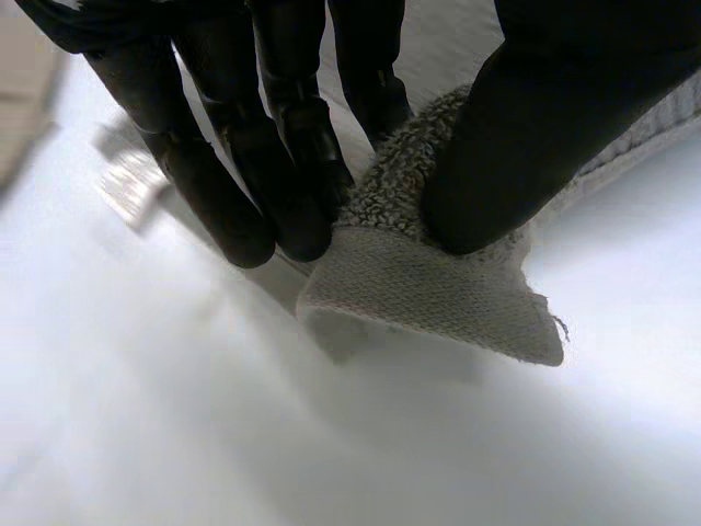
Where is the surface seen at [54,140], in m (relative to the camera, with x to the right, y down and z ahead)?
(-0.228, -0.096, 0.326)

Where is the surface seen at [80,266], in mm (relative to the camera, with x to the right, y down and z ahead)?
(-168, 0, 264)

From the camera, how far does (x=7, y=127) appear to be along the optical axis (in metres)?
0.34

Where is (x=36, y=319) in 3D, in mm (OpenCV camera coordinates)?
(-188, 32, 255)

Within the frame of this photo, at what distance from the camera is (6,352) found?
25.1 cm

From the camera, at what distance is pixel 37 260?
278 mm

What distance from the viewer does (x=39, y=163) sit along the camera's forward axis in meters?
0.32

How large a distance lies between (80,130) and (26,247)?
0.321 ft

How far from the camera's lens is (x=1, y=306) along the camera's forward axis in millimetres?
270

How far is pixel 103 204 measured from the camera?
0.28 metres

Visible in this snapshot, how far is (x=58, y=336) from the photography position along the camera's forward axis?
244mm

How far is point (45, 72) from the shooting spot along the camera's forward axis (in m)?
0.36

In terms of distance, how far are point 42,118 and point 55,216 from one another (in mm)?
105

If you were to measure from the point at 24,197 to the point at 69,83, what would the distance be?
110mm

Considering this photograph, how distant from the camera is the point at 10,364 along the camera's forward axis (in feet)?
0.81
